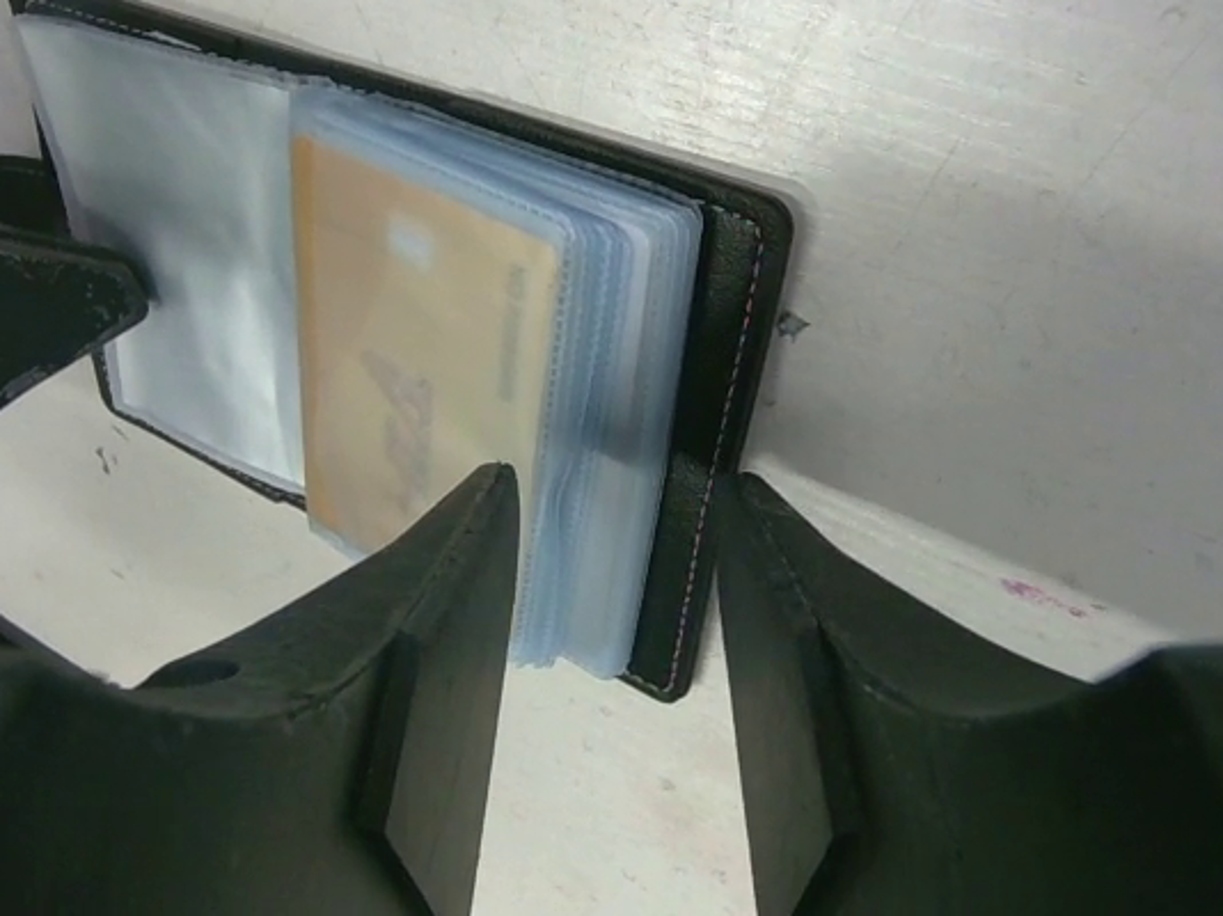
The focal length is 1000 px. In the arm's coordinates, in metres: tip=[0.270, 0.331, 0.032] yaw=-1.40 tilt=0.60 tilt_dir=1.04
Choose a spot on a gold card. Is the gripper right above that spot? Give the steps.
Gold card: at (429, 285)
Where the gripper would land: (642, 455)
Offset right in the image ≈ -0.037 m
Offset up in the image ≈ 0.023 m
Image right, in the arm's axes = (cos(yaw), sin(yaw)) = (cos(-1.40), sin(-1.40)) = (0.170, -0.985)
Image up, in the arm's axes = (-sin(yaw), cos(yaw)) = (0.985, 0.170)
Move = offset right × image right + offset up × image up = -0.037 × (0.170, -0.985) + 0.023 × (0.985, 0.170) = (0.016, 0.040) m
Goal = tip + move = (0.270, 0.331) + (0.016, 0.040) = (0.286, 0.371) m
Distance to move = √(0.016² + 0.040²) = 0.043 m
Lined up (within 0.02 m)? 0.043 ≥ 0.02, so no
